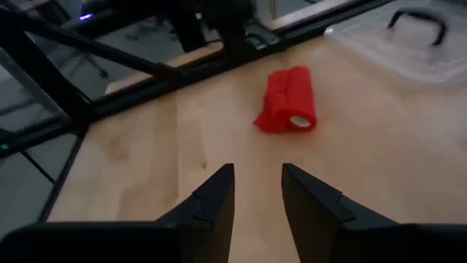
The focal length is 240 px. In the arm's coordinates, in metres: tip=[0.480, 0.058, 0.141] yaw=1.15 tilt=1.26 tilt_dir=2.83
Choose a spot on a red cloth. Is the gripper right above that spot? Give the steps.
Red cloth: at (289, 104)
Going straight down, the gripper lands: below the picture
Offset right in the picture: about 0.029 m
Offset up in the picture: about 0.180 m
Picture right, in the arm's axes = (cos(yaw), sin(yaw)) = (cos(1.15), sin(1.15)) = (0.408, 0.913)
Picture up, in the arm's axes = (-sin(yaw), cos(yaw)) = (-0.913, 0.408)
Move = offset right * picture right + offset up * picture up = 0.029 * (0.408, 0.913) + 0.180 * (-0.913, 0.408) = (-0.153, 0.100) m
New position = tip + move = (0.480, 0.058) + (-0.153, 0.100) = (0.327, 0.158) m
Length of the move = sqrt((-0.153)^2 + 0.100^2) = 0.183 m
Lined up (within 0.02 m)? 0.183 >= 0.02, so no
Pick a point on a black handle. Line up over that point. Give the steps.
Black handle: at (424, 14)
Going straight down, the gripper lands: below the picture
Offset right in the picture: about 0.263 m
Offset up in the picture: about 0.325 m
Picture right, in the arm's axes = (cos(yaw), sin(yaw)) = (cos(1.15), sin(1.15)) = (0.408, 0.913)
Picture up, in the arm's axes = (-sin(yaw), cos(yaw)) = (-0.913, 0.408)
Move = offset right * picture right + offset up * picture up = 0.263 * (0.408, 0.913) + 0.325 * (-0.913, 0.408) = (-0.189, 0.373) m
New position = tip + move = (0.480, 0.058) + (-0.189, 0.373) = (0.291, 0.431) m
Length of the move = sqrt((-0.189)^2 + 0.373^2) = 0.418 m
Lined up before moving (within 0.02 m)? 0.418 >= 0.02, so no
